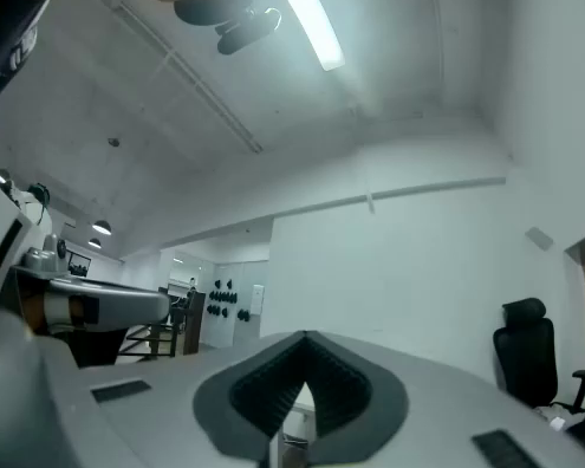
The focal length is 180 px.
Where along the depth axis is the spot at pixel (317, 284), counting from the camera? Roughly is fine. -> 134 cm
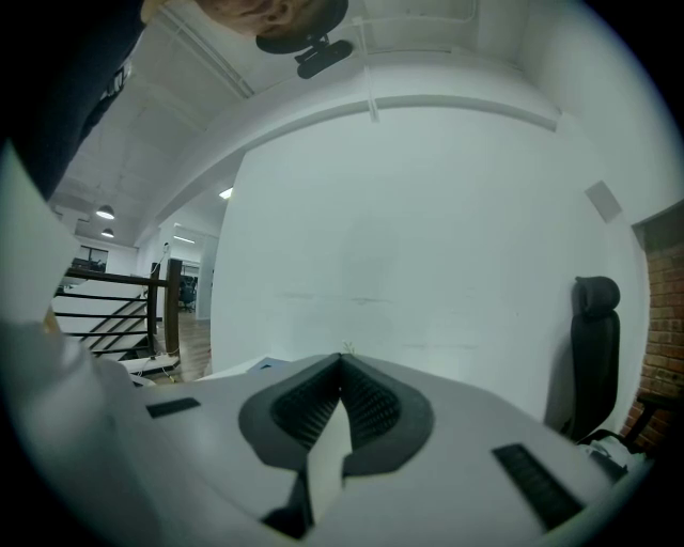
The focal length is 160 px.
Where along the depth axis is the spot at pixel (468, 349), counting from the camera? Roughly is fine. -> 45 cm
